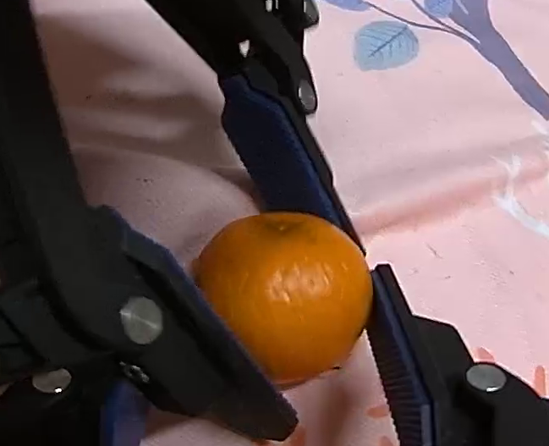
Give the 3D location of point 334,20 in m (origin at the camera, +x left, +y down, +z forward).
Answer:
(-0.026, -0.087, 0.213)

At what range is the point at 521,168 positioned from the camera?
0.192 meters

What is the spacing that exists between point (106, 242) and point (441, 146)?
0.147 m

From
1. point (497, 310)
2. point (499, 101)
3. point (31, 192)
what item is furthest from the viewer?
point (499, 101)

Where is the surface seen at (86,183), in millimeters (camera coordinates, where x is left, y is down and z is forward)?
(52, -10, 137)

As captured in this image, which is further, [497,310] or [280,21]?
[497,310]

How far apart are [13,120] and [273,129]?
0.068m

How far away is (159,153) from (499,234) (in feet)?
0.385

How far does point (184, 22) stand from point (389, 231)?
87mm

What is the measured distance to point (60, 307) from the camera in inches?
2.50

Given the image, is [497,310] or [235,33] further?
[497,310]

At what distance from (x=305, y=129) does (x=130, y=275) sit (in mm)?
61

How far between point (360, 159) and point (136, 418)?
11.5 centimetres

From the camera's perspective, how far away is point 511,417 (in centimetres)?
7.1

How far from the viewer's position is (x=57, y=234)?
0.062m

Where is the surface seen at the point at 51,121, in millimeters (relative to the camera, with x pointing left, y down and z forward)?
(29, -13, 62)

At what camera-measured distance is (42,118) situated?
2.41 inches

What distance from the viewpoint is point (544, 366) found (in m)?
0.146

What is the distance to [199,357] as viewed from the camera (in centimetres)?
8.7

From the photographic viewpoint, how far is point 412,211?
6.48 inches

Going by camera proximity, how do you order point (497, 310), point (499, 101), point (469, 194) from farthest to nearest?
point (499, 101), point (469, 194), point (497, 310)

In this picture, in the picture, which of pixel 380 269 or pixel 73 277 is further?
pixel 380 269

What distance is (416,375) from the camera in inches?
3.41
